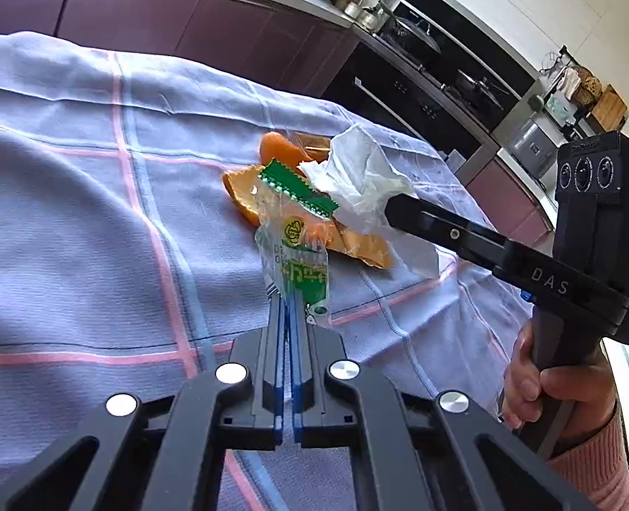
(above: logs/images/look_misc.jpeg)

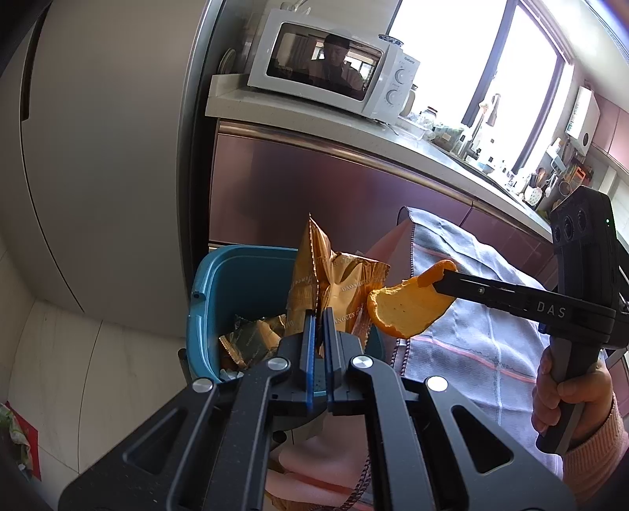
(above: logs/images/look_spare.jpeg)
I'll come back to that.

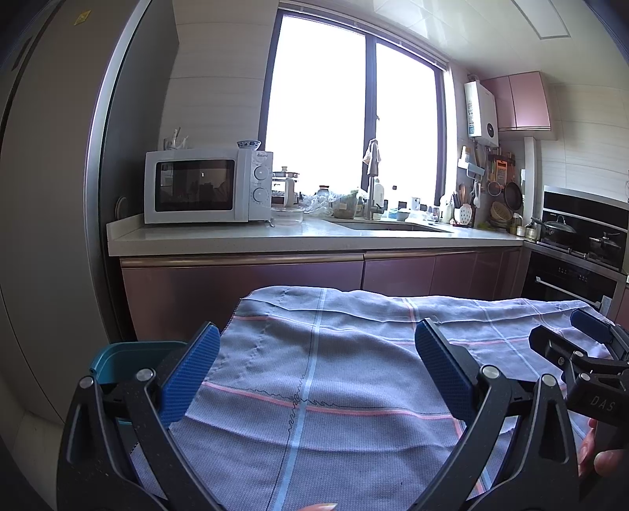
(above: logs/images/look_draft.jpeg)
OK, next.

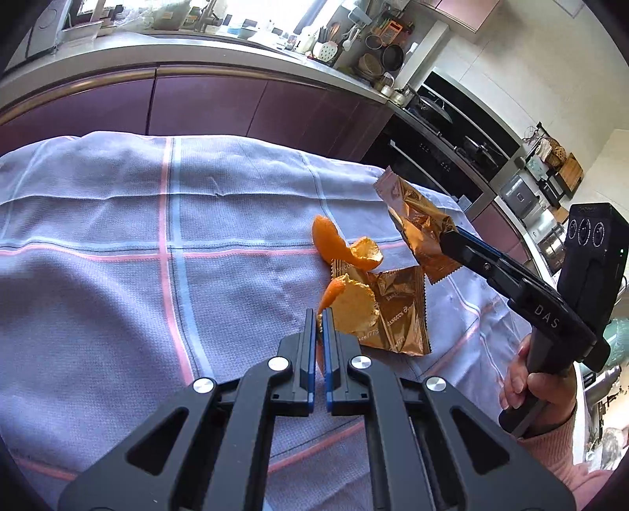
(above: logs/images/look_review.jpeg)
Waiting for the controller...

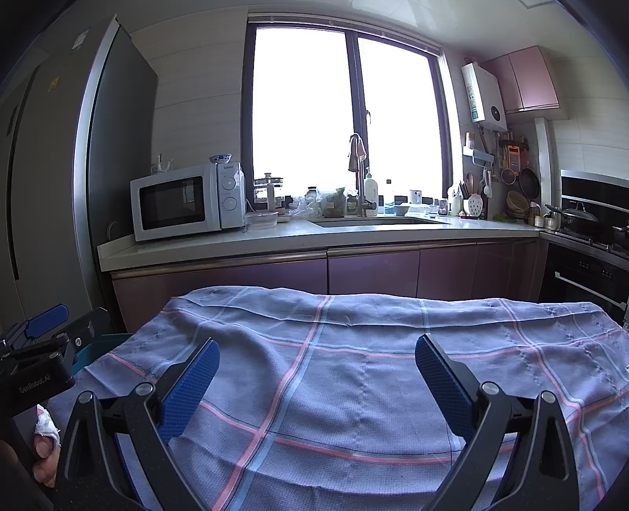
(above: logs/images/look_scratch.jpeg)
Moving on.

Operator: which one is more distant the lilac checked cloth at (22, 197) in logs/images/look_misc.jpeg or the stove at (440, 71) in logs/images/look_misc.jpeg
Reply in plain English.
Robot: That's the stove.
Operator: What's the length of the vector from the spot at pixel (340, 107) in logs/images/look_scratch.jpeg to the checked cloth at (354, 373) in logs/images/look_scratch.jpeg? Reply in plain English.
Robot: I'd say 1454 millimetres.
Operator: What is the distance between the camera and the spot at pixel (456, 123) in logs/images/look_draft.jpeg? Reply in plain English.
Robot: Maybe 1446 millimetres.
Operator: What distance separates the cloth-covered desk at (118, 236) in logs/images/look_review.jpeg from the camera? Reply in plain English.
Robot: Close to 126 millimetres.
